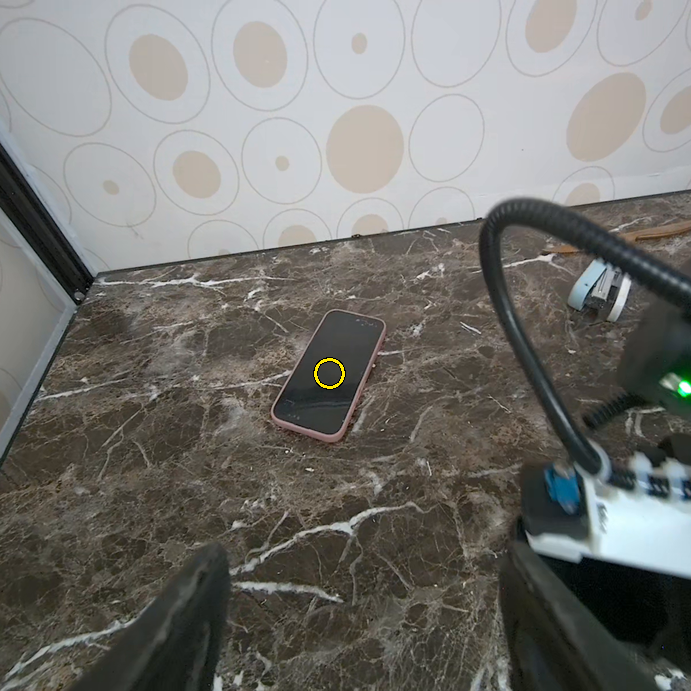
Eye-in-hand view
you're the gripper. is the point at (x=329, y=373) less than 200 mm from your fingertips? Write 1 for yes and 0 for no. 0
